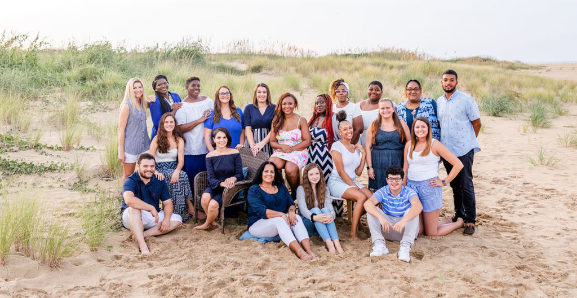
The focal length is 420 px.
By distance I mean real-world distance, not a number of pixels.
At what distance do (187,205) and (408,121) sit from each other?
306cm

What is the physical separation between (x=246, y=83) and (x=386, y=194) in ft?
30.9

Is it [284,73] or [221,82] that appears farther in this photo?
[284,73]

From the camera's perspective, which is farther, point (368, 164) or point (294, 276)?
point (368, 164)

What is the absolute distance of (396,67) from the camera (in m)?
18.2

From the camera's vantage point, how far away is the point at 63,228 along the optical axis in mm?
4227

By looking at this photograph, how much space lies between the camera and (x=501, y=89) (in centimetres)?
1593

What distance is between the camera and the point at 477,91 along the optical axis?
49.9 ft

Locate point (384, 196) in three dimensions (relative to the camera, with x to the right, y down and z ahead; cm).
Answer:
(108, 53, 472)

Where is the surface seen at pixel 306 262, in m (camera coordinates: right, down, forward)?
(0.18, 1.14, 4.20)

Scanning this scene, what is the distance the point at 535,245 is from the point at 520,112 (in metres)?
10.2

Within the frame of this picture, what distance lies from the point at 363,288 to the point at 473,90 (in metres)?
13.9

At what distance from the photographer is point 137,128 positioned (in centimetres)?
529

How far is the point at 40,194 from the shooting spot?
4.94 metres

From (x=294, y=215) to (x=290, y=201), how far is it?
273 millimetres

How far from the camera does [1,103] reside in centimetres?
848

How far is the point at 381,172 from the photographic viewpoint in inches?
201

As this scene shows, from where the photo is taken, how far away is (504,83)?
17.0 meters

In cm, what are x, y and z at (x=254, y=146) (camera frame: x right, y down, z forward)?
(-44, -3, 552)

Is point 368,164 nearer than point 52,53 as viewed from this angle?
Yes

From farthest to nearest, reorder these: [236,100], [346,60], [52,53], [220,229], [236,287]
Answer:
[346,60], [52,53], [236,100], [220,229], [236,287]

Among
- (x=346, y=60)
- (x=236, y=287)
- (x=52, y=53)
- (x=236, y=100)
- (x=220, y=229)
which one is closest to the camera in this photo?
(x=236, y=287)

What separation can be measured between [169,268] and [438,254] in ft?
9.05
